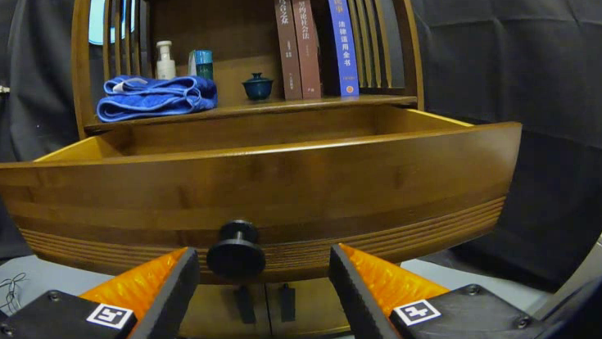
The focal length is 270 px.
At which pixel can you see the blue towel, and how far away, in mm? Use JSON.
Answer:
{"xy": [157, 97], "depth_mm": 336}

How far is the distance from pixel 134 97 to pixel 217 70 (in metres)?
0.348

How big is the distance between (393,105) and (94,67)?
1.110 m

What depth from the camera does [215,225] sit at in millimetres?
171

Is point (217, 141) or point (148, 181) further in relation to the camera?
point (217, 141)

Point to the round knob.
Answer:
[236, 248]

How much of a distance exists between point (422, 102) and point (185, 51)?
587 mm

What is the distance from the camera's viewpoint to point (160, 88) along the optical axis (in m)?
0.354

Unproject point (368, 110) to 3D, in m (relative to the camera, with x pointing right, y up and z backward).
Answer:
(0.106, 0.103, -0.399)

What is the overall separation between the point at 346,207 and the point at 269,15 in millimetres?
644

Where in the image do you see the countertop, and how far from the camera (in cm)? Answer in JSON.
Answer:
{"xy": [309, 104], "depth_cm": 35.5}

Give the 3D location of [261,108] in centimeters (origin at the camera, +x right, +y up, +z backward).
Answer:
(-5.2, 9.4, -35.1)

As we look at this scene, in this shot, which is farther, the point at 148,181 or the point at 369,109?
the point at 369,109

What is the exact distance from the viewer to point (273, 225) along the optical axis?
17.7 cm

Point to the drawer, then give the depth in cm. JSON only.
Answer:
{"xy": [260, 189], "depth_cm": 16.6}

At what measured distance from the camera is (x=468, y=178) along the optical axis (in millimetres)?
192

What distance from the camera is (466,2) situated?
0.600 meters

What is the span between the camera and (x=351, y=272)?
117 mm

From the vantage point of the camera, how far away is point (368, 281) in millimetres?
108

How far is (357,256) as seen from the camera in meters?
0.133

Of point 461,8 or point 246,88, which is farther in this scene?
point 461,8
